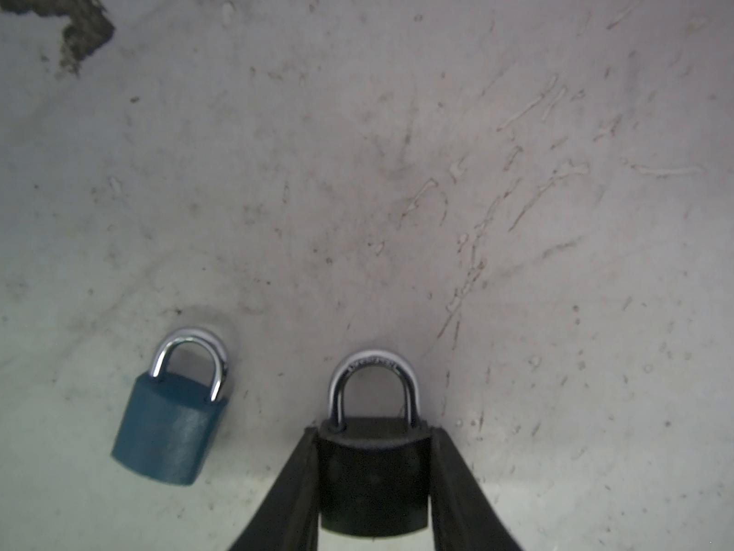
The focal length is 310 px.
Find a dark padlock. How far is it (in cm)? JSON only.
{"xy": [375, 452], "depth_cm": 8.2}
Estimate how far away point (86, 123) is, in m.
0.085
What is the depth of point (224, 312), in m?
0.092
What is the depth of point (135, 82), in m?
0.084
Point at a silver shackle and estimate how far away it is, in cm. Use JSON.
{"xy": [197, 335], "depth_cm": 9.1}
